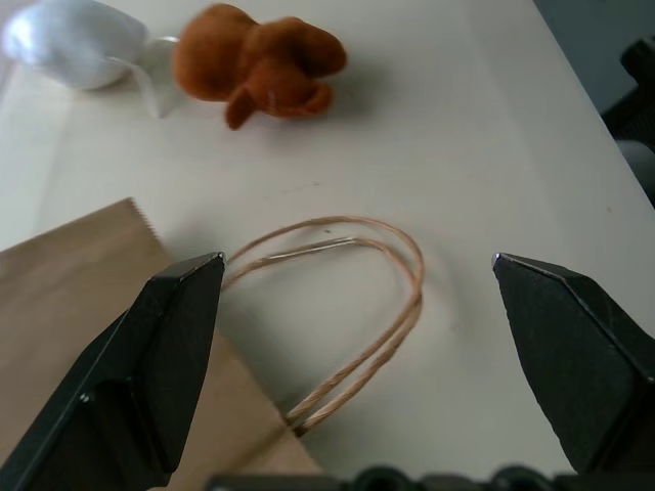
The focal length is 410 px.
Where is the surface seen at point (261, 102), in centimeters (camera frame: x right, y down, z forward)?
(-3.6, -8.3, 22.8)

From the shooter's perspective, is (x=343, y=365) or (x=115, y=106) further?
(x=115, y=106)

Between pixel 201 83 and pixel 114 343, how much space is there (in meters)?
0.202

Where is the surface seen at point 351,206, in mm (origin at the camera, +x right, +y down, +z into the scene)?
(14, -22, 213)

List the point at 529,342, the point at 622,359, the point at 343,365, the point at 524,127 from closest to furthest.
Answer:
the point at 622,359 → the point at 529,342 → the point at 343,365 → the point at 524,127

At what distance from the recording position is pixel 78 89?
26.6 cm

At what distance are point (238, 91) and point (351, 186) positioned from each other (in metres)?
0.085

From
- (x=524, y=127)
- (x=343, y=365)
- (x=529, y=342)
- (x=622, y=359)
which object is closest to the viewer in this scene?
(x=622, y=359)

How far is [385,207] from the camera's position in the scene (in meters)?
0.210

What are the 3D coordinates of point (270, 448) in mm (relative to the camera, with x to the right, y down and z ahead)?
(-20, 73, 146)

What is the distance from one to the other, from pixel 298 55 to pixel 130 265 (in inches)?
5.77

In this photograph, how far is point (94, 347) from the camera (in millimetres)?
65

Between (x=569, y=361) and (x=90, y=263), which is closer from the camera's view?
(x=569, y=361)

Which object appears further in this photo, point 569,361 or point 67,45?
point 67,45

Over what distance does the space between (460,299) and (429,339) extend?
0.024 meters

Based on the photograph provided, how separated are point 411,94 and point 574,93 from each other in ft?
0.303

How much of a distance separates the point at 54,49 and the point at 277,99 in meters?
0.140

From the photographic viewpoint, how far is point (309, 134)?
0.238 m

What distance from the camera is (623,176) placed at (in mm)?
203

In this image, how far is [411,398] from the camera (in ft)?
0.524

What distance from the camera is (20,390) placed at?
6.07 inches

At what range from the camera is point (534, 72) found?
0.792 feet

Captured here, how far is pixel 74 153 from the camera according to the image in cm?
25.1
